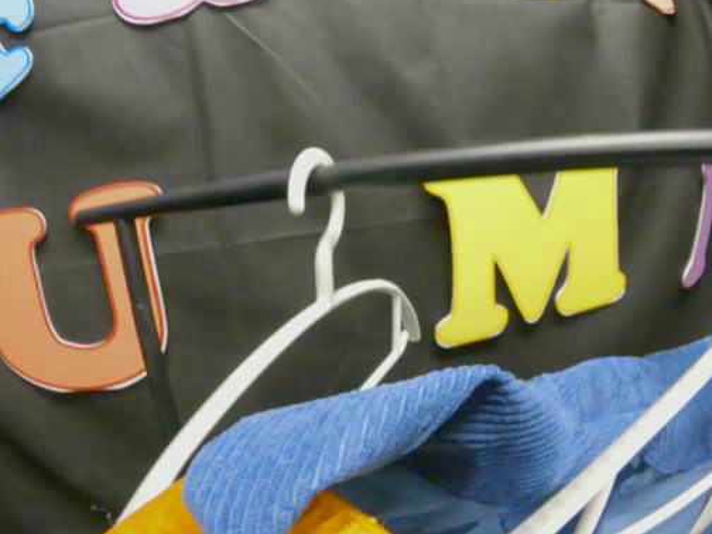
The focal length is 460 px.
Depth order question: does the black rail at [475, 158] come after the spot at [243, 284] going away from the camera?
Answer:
no
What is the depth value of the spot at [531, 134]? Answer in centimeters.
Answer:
60.1 cm
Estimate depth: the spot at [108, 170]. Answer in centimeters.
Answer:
46.9 cm
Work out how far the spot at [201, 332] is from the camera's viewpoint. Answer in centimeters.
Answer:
53.7 cm
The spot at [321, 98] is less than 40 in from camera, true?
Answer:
yes
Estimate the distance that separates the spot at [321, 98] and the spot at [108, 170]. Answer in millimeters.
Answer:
283 mm
